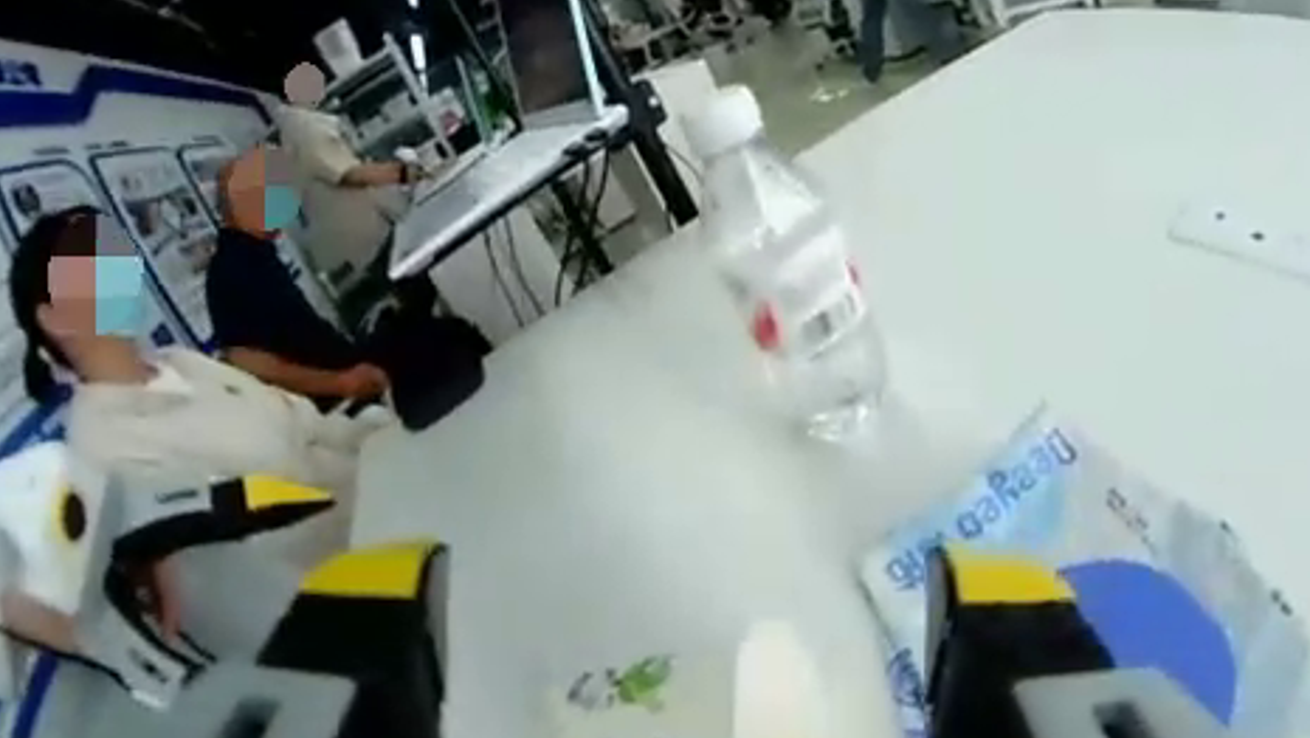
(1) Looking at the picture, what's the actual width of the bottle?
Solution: 5.3 cm.
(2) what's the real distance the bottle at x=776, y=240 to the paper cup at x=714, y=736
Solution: 18.1 cm.
